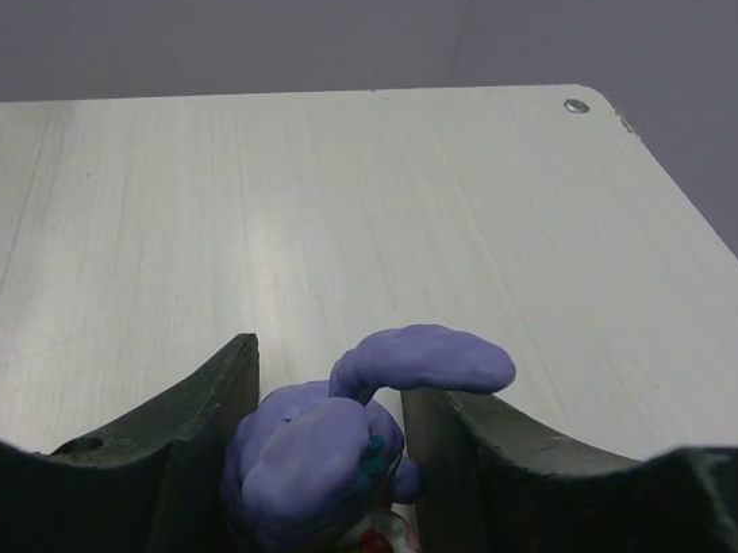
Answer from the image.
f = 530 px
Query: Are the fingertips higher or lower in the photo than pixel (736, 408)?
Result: higher
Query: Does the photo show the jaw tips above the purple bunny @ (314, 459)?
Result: yes
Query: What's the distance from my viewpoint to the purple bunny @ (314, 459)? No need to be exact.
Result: 3 inches
